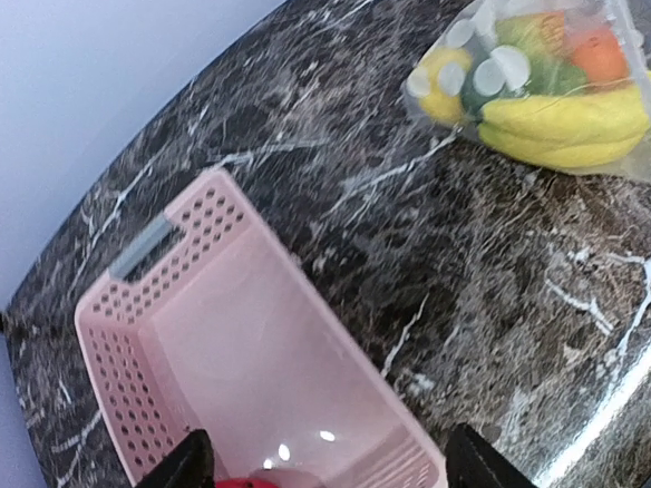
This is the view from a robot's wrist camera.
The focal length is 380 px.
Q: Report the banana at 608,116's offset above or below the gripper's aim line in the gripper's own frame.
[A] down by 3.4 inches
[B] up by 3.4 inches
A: [B]
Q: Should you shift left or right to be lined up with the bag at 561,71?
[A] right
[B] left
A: [A]
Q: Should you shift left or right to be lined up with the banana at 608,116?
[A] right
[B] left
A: [A]
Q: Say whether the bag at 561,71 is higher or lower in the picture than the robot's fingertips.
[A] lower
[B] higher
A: [B]
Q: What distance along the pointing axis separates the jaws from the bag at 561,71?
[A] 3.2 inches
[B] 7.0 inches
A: [B]
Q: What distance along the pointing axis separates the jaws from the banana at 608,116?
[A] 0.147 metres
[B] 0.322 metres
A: [A]
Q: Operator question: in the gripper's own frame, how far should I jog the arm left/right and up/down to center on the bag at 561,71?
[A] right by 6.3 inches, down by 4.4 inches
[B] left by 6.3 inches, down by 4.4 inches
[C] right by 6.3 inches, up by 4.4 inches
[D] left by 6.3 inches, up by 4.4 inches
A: [C]
